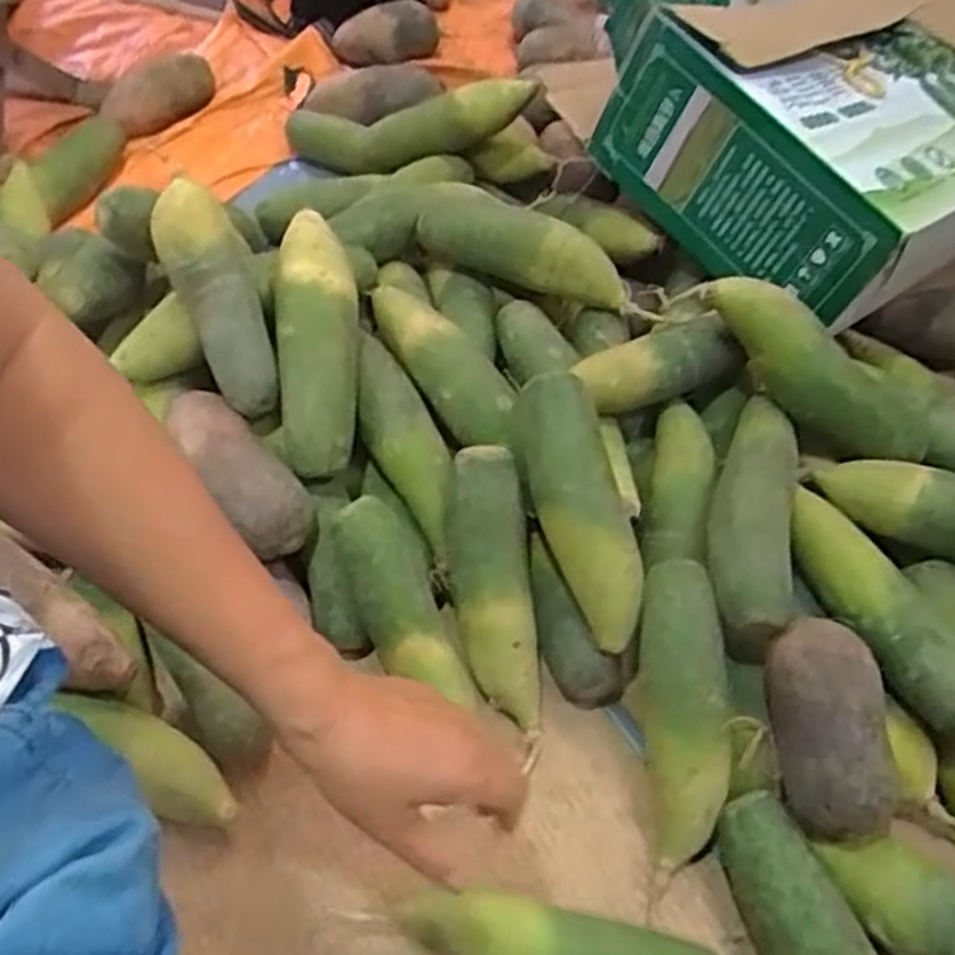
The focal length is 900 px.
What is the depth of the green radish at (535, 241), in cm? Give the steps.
Opposite edges: (418, 217), (627, 293)
Physical size ≈ 18.8 cm
Size in the image = √((627 − 418)² + (293 − 217)²) = 222 px
Distance from the camera = focal length × physical size ÷ size in the image = 900 × 18.8 ÷ 222 = 76.2 cm
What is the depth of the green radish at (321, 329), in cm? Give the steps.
Opposite edges: (310, 210), (323, 479)
Physical size ≈ 19.7 cm
Size in the image = √((323 − 310)² + (479 − 210)²) = 269 px
Distance from the camera = focal length × physical size ÷ size in the image = 900 × 19.7 ÷ 269 = 65.9 cm
